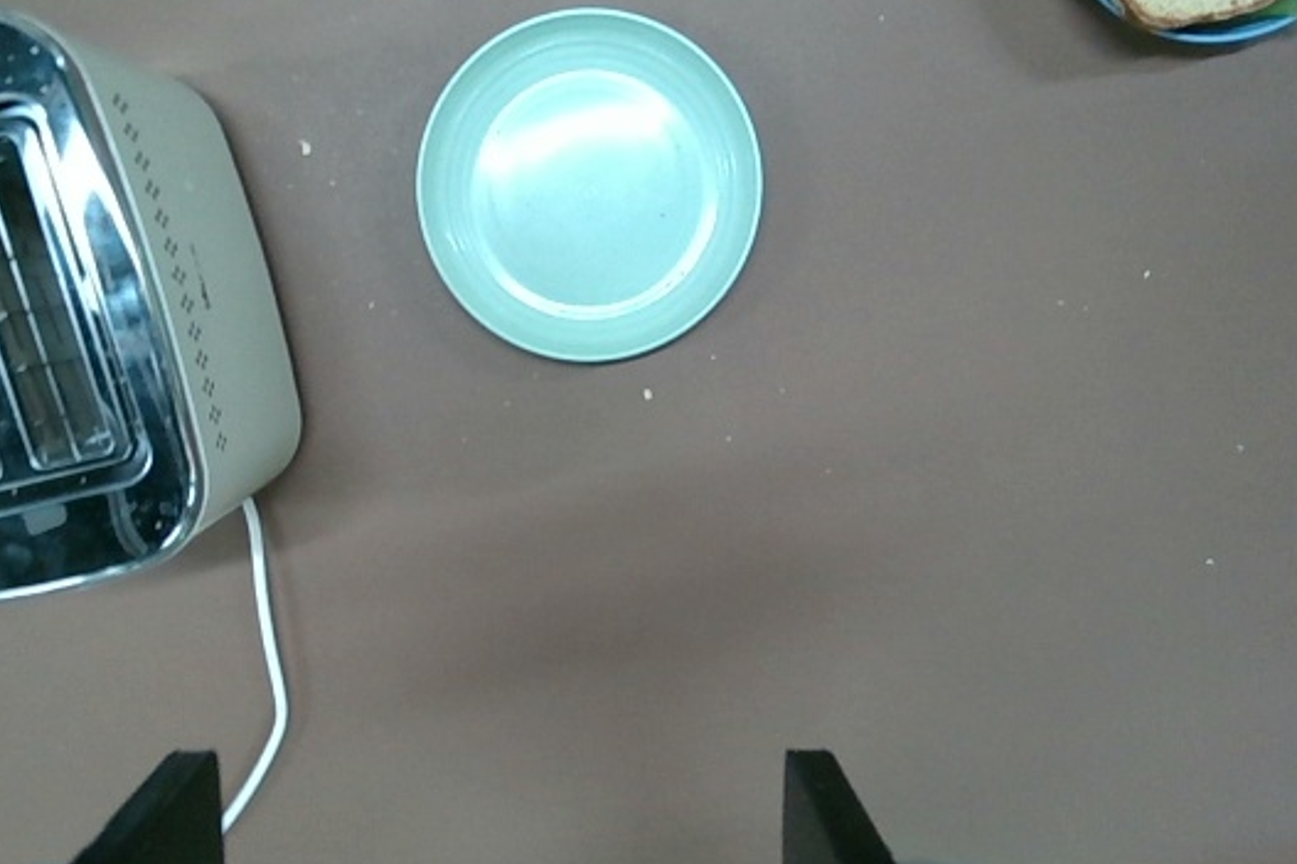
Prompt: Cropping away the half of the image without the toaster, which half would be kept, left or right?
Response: left

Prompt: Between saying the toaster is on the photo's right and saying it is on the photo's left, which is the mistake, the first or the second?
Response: the first

